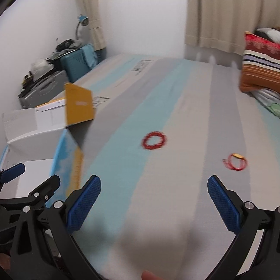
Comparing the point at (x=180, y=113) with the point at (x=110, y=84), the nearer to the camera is the point at (x=180, y=113).
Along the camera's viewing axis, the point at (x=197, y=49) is 846mm out.
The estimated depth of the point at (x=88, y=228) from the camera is 248mm.
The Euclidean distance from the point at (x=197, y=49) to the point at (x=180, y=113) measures 808mm.
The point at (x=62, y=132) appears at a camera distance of 321mm.
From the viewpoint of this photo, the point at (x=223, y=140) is 373mm away.
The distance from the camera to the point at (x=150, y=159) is 363mm.
